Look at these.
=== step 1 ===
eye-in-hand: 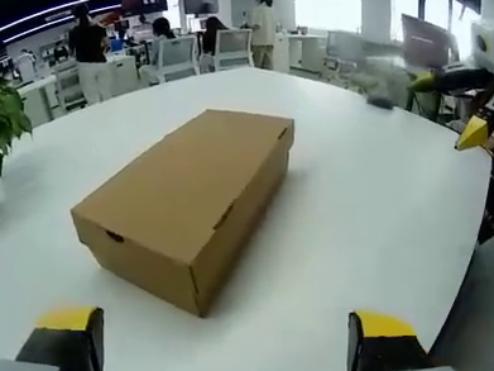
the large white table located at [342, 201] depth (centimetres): 38.0
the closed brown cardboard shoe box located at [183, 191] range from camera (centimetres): 25.5
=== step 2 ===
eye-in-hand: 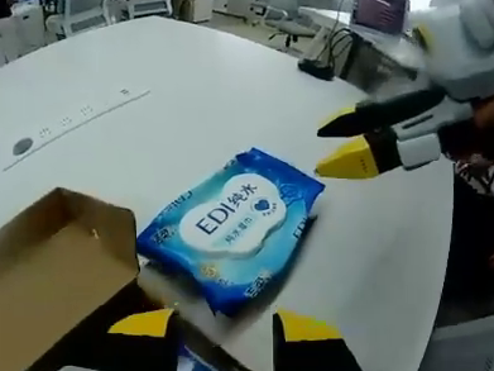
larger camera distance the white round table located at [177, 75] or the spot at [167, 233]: white round table located at [177, 75]
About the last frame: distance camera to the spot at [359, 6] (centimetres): 70.8
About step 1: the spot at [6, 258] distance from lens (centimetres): 27.5
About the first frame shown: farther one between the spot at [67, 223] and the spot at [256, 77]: spot at [256, 77]
